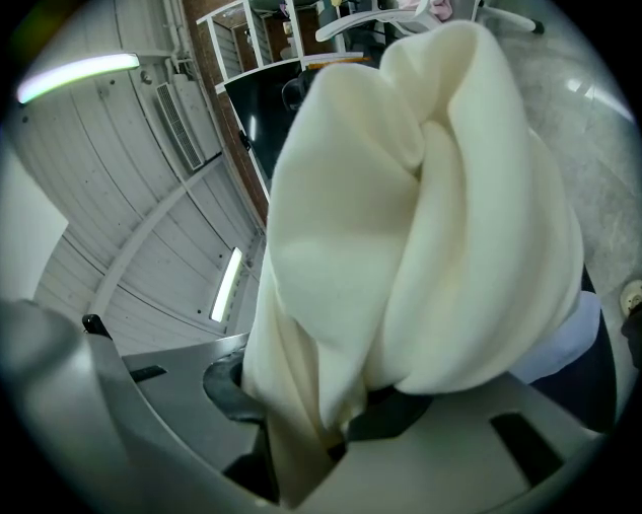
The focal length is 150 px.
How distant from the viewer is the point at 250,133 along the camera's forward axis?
1298mm

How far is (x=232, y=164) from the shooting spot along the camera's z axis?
2304 mm

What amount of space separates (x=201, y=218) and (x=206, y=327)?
1740 millimetres

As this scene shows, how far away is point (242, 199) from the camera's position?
284.5cm

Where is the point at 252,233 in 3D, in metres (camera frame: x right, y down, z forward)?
(-1.755, -0.590, 3.681)

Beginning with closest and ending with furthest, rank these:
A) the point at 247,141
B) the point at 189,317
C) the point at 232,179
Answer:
the point at 247,141, the point at 189,317, the point at 232,179

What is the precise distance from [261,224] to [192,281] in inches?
79.15

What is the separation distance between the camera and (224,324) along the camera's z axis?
2388mm

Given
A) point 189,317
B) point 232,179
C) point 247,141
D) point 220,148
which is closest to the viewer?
point 247,141

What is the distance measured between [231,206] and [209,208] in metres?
0.663

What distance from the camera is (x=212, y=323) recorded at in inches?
83.09

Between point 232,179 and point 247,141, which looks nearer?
point 247,141

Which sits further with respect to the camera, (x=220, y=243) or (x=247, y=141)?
(x=220, y=243)

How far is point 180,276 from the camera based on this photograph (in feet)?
5.345

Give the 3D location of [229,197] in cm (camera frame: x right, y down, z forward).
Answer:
(-189.5, -123.6, 278.2)

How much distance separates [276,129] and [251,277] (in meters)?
2.788

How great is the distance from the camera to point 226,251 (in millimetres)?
2671

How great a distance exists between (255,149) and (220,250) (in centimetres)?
185.4

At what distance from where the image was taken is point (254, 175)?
2.604 meters

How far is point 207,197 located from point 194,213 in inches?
18.22

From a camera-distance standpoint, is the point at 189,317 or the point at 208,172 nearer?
the point at 189,317

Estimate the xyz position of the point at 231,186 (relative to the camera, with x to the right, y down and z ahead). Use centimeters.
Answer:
(-189.9, -150.3, 281.1)

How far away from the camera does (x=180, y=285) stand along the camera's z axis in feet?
5.297
